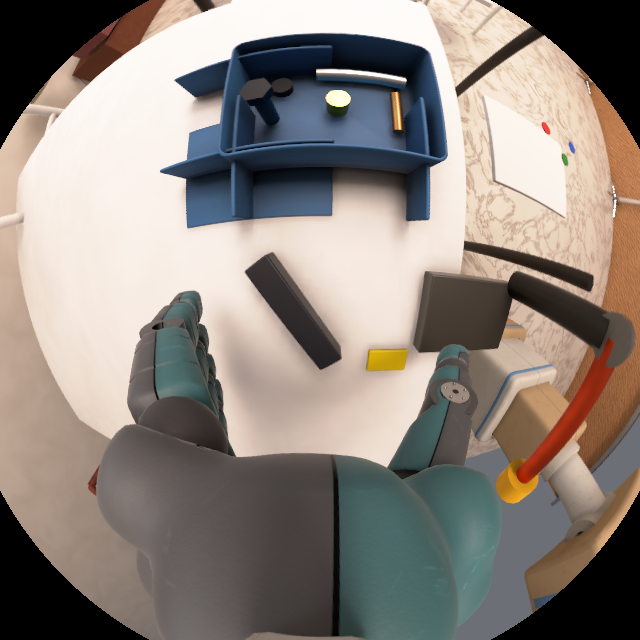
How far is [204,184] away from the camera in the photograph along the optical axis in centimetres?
17.8

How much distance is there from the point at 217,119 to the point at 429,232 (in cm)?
26.5

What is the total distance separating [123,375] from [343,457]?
47.7 centimetres

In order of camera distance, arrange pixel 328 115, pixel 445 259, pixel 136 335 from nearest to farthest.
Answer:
pixel 328 115 → pixel 445 259 → pixel 136 335

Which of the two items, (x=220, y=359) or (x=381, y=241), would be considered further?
(x=220, y=359)

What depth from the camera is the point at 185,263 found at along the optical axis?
0.21 metres

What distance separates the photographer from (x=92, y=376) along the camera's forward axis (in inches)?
12.41

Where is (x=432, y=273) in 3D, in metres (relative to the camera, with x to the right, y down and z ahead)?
(0.114, -0.047, 0.199)

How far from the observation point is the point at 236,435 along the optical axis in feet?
1.09

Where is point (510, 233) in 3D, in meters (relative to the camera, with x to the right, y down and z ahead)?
(1.074, -0.488, 0.831)

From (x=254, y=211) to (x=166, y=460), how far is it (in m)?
0.21

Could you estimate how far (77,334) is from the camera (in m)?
0.27

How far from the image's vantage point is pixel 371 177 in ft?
0.58

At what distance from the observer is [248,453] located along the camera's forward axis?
355 mm

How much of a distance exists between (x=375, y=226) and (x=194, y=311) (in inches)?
6.95

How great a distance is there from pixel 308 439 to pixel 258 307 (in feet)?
0.77

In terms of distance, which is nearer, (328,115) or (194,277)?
(328,115)

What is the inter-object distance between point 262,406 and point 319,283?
0.651 ft

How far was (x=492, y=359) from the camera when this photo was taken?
1.577 feet

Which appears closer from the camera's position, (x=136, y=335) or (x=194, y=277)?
(x=194, y=277)

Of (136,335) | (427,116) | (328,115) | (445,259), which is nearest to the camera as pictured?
(427,116)

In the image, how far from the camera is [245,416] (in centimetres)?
30.8

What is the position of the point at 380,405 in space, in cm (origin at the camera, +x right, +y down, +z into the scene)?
(8.7, 12.3, 28.9)
